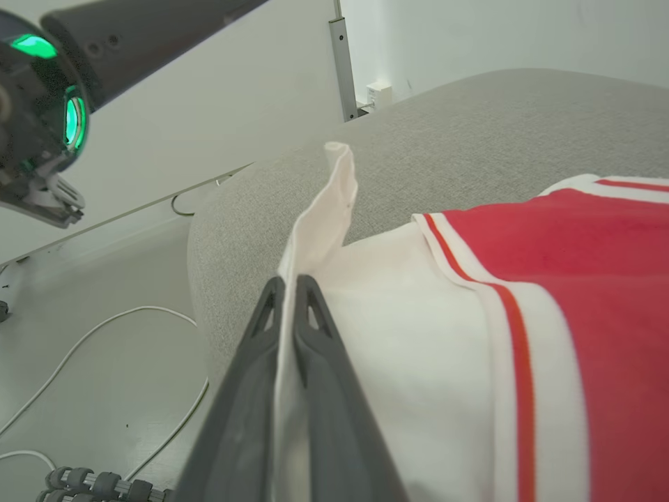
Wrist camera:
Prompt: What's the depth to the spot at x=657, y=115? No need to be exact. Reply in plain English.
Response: Approximately 10 inches.

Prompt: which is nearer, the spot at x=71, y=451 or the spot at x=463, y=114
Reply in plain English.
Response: The closer one is the spot at x=463, y=114.

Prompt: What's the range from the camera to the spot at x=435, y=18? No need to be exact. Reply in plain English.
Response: Estimated at 33 inches.

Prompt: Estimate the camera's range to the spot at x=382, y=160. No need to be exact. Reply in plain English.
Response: Depth: 13 inches.

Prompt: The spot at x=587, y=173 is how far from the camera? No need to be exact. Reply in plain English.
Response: Depth: 9 inches.

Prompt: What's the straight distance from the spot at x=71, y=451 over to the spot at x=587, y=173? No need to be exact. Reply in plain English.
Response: ~30 inches

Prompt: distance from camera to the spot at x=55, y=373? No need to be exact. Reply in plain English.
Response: That's 25 inches.

